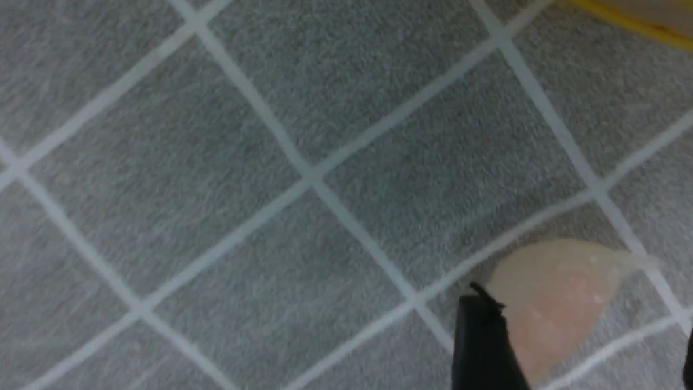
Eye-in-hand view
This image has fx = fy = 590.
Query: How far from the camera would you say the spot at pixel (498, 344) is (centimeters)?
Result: Approximately 9.6 cm.
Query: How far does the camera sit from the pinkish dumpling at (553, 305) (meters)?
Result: About 0.130 m from the camera.
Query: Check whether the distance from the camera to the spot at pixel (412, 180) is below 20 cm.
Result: Yes.
